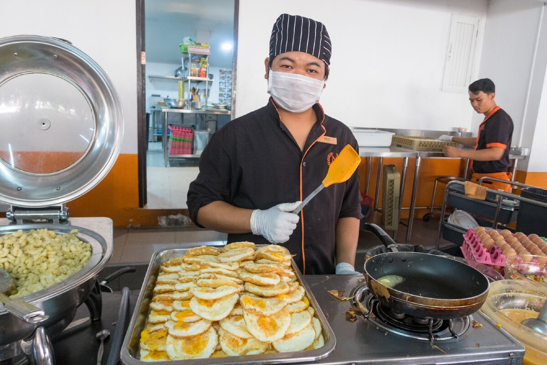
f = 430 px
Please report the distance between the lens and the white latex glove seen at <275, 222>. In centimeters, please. about 119.8 centimeters
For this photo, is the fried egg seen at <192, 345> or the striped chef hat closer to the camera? the fried egg
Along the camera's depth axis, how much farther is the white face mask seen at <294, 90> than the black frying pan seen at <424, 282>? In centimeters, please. about 38.8 centimeters
